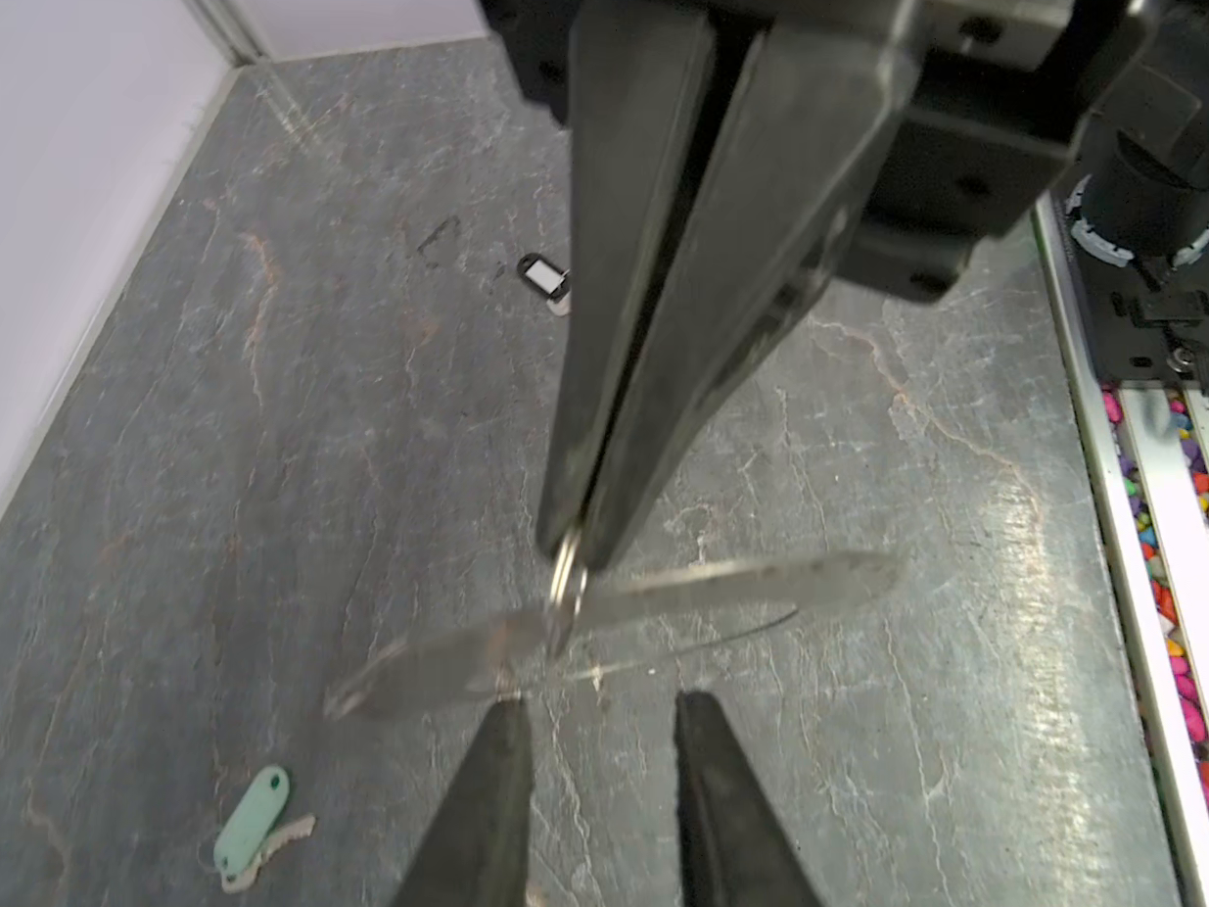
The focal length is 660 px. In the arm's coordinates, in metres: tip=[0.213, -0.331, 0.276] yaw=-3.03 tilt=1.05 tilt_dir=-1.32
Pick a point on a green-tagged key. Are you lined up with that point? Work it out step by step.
Green-tagged key: at (244, 836)
Going straight down, the gripper lands at: (720, 782)
Error right in the image ≈ -0.250 m
Error up in the image ≈ -0.021 m
Image right, in the arm's axes = (cos(yaw), sin(yaw)) = (cos(-3.03), sin(-3.03)) = (-0.994, -0.111)
Image up, in the arm's axes = (-sin(yaw), cos(yaw)) = (0.111, -0.994)
Move = error right * image right + error up * image up = -0.250 * (-0.994, -0.111) + (-0.021) * (0.111, -0.994) = (0.246, 0.049) m
Goal = tip + move = (0.213, -0.331) + (0.246, 0.049) = (0.459, -0.282) m
Length of the move = sqrt(0.246^2 + 0.049^2) = 0.251 m
Lined up (within 0.02 m)? 0.251 >= 0.02, so no
